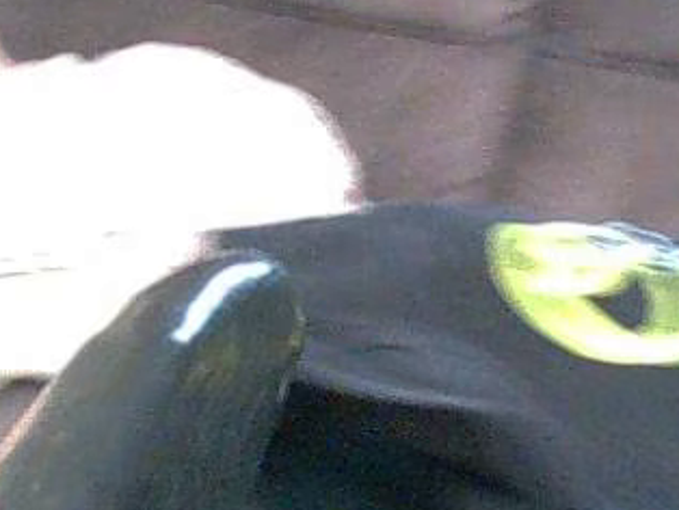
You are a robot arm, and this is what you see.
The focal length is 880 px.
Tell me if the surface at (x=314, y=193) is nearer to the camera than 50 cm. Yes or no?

no

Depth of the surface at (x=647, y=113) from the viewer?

approximately 92.6 cm

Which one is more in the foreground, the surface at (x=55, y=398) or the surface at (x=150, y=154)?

the surface at (x=55, y=398)

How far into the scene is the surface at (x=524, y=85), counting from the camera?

approximately 98.5 cm

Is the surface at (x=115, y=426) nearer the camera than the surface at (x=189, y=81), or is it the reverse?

the surface at (x=115, y=426)

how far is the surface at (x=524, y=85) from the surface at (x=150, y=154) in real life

approximately 43.5 cm

